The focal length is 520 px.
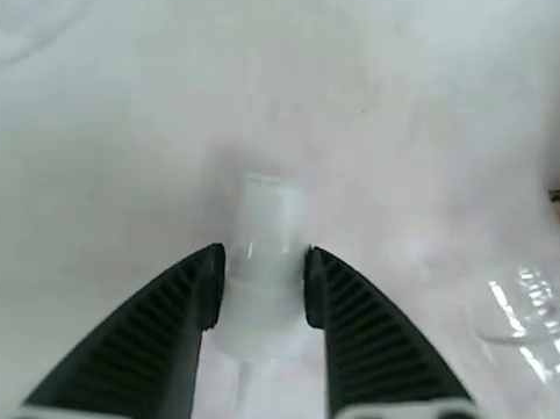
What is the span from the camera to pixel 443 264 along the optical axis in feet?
0.520

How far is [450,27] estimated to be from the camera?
0.461 ft

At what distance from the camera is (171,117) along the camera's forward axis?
13.9cm

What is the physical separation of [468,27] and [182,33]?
77 millimetres

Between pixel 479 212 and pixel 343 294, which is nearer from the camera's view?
pixel 343 294

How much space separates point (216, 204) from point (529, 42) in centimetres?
9.7

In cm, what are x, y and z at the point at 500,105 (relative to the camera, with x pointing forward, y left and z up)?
(14.8, -6.2, 2.9)

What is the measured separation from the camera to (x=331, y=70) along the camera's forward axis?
0.459 feet

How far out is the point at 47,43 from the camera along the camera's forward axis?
0.130 metres

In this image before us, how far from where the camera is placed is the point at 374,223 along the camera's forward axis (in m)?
0.153

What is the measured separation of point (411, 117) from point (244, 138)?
0.047 metres

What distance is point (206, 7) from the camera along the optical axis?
0.434 feet

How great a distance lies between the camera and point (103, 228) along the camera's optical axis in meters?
0.144

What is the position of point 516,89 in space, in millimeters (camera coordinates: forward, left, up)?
(147, -66, 34)

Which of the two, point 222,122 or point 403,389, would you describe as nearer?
point 403,389

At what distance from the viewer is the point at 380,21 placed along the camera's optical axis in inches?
5.44

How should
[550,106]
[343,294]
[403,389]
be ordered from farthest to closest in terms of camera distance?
[550,106], [343,294], [403,389]

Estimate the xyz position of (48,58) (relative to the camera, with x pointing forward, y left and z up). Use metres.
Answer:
(0.132, 0.059, 0.039)

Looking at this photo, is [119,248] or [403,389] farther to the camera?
[119,248]

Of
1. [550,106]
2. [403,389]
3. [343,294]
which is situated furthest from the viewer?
[550,106]

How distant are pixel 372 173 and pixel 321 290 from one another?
0.044 m

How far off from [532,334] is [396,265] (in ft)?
0.163

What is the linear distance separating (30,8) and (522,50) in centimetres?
13.0
